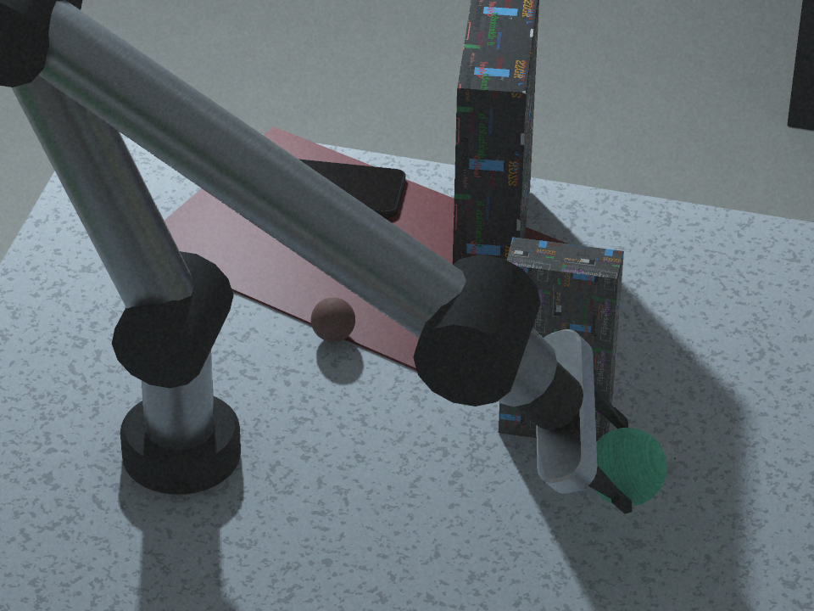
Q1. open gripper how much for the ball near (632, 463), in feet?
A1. 0.2

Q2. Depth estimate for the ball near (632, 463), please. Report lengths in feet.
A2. 7.0

